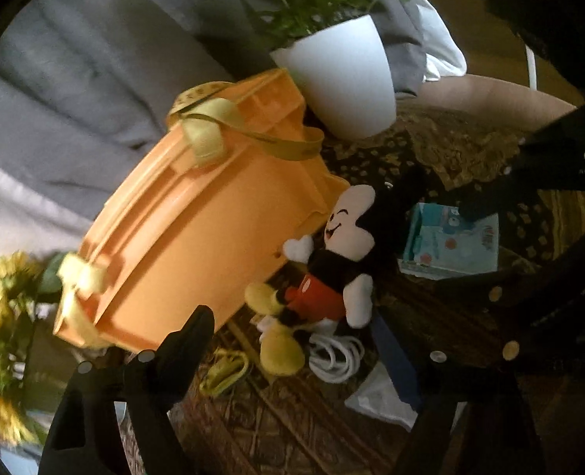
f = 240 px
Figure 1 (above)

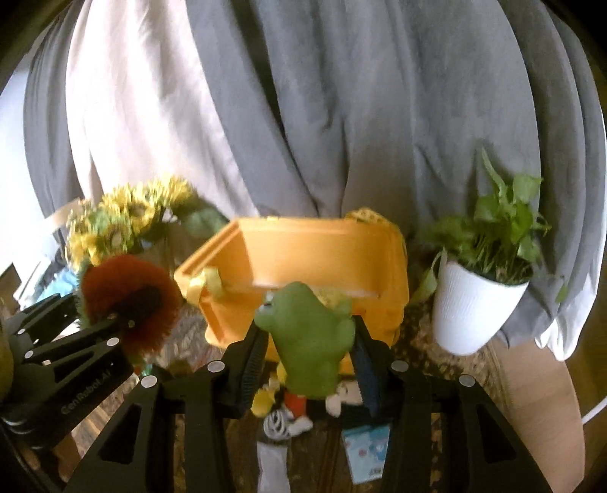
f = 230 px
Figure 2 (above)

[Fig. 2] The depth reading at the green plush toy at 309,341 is 10 cm.
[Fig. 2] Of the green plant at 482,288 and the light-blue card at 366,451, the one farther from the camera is the green plant.
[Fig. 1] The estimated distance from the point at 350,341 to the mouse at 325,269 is 5 cm.
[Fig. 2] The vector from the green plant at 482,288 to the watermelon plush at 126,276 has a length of 33 cm.
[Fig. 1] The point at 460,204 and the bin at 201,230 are 19 cm apart.
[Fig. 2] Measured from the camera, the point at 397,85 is 22 cm away.
